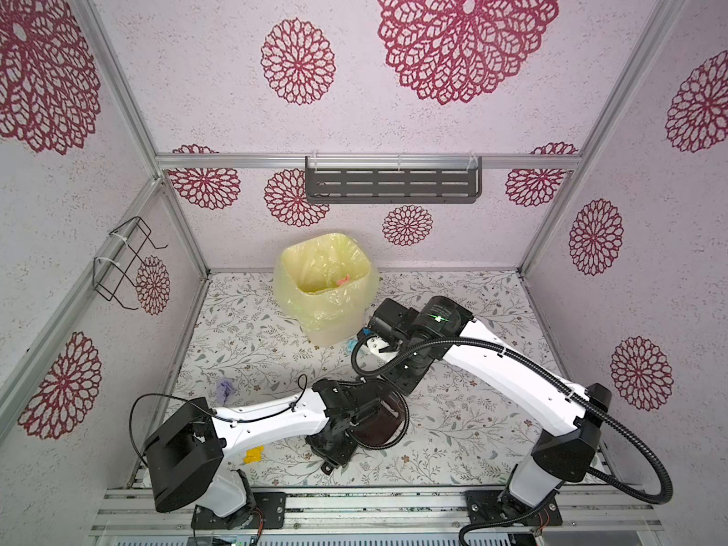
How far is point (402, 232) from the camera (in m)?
1.173
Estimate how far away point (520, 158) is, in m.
0.945
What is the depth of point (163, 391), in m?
0.990
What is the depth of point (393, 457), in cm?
83.5
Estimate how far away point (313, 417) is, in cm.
53.4
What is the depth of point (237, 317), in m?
1.100
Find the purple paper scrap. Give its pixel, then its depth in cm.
(225, 388), 92.9 cm
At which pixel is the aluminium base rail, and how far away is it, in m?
(590, 509), 0.775 m
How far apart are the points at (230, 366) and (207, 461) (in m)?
0.608
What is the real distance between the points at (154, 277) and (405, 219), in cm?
79.2
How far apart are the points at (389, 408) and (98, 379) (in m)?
0.668
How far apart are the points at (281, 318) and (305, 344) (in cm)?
13.3
